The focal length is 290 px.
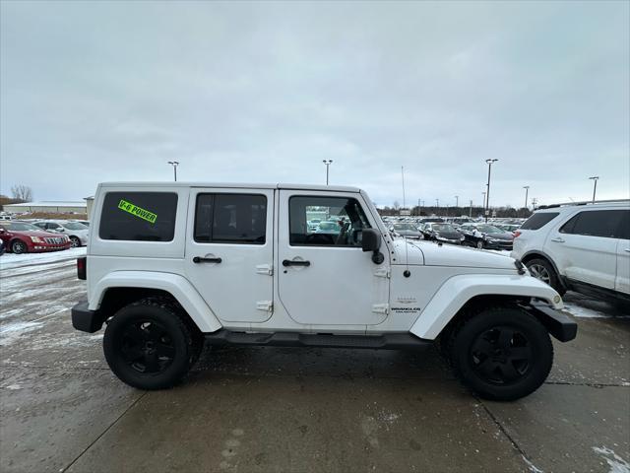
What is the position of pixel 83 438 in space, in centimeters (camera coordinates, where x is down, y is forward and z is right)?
(155, 226, -179)

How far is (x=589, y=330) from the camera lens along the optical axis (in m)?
4.49

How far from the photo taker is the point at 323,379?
10.1 ft

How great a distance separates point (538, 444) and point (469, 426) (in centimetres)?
48

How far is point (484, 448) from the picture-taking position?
220 cm

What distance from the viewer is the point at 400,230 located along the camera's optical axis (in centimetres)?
1769

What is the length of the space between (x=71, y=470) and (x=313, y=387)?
1885mm

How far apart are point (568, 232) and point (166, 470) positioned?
7.02 meters

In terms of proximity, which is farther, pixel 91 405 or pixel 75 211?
pixel 75 211

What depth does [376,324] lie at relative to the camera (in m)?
2.80

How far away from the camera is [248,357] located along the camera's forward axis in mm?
3531

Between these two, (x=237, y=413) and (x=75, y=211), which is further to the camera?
(x=75, y=211)

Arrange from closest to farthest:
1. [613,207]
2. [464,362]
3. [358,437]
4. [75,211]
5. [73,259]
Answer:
[358,437]
[464,362]
[613,207]
[73,259]
[75,211]

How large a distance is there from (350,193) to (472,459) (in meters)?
2.29

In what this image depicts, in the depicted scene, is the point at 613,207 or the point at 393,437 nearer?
the point at 393,437

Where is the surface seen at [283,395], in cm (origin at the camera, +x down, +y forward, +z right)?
(151, 279, -30)

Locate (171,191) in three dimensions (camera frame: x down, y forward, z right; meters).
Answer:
(-0.44, 2.86, -1.40)

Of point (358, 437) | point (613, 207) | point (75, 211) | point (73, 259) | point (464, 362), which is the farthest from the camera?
point (75, 211)

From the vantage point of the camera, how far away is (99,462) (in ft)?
6.70

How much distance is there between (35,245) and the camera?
12.9 metres

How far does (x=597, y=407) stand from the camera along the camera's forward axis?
2.70 metres

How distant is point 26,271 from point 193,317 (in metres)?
9.81

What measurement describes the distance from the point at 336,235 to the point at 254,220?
802 millimetres
